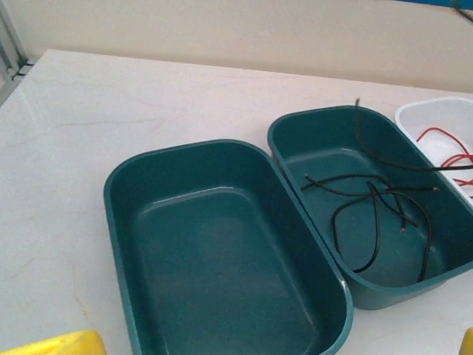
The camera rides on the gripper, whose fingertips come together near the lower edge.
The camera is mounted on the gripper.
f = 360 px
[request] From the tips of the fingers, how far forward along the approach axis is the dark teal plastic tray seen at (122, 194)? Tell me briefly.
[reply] I'd say 24.4 centimeters.
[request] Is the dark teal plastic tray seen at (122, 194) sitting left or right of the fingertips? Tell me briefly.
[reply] From what I can see, left.
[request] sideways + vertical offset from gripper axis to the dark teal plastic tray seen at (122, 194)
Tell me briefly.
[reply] Move 15.0 centimeters left and 5.6 centimeters down.
